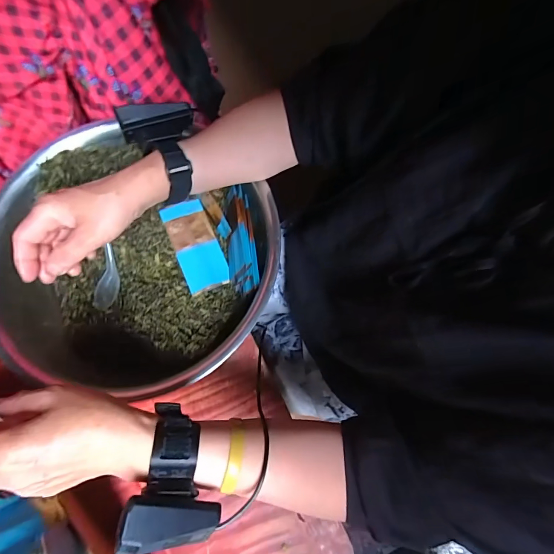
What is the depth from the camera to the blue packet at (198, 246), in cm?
43.6
